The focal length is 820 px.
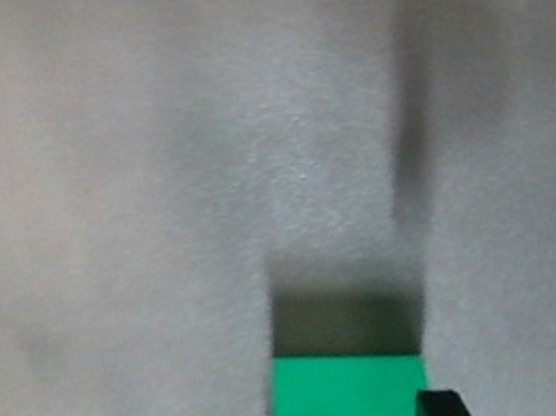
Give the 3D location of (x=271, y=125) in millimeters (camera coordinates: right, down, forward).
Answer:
(-1, -17, 165)

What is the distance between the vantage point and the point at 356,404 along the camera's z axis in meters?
0.179

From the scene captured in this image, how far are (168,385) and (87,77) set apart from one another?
0.079 m

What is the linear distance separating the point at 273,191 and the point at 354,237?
0.80 inches

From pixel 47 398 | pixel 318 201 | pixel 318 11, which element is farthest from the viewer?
pixel 47 398

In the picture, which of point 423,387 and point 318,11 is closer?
point 318,11

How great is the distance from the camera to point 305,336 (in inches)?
7.49

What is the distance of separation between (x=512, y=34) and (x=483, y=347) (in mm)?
74

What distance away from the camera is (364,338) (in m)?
0.190

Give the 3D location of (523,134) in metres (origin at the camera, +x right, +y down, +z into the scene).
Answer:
(0.049, -0.015, 0.166)

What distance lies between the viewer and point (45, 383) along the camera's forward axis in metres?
0.198

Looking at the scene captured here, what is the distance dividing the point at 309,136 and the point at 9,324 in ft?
0.272

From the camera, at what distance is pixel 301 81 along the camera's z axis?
6.31 inches

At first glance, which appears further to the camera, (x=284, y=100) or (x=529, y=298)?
(x=529, y=298)

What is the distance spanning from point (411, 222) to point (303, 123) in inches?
1.27

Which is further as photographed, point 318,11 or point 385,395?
point 385,395

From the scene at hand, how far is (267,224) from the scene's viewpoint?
17.7 centimetres

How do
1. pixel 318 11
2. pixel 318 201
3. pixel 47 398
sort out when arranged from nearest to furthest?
1. pixel 318 11
2. pixel 318 201
3. pixel 47 398

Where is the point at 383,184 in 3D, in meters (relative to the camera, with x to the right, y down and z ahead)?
(0.022, -0.005, 0.171)

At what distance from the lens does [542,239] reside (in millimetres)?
178

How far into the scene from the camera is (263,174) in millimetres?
171

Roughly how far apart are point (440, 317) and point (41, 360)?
0.303 feet

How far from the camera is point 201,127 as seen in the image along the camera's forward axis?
0.165 m
